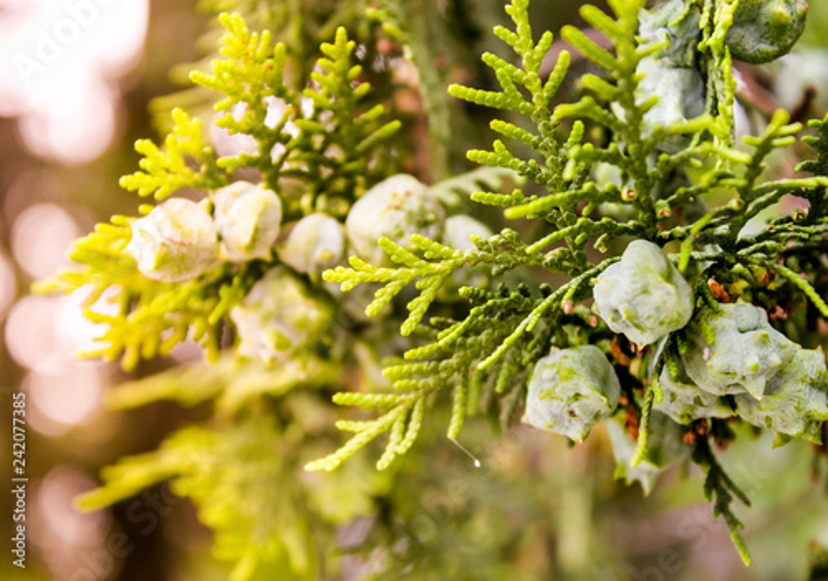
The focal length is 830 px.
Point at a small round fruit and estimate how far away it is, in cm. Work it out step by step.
Position in the image: (736, 351)
Endpoints: (683, 356), (795, 346)
Span in the image = √((795 − 683)² + (356 − 346)²) = 112 px
True span ≈ 1.6 cm
Distance = focal length × true span / span in the image = 830 × 1.6 / 112 = 11.9 cm
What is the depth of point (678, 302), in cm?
11.6
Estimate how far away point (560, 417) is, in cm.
12.6
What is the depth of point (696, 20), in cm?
13.9
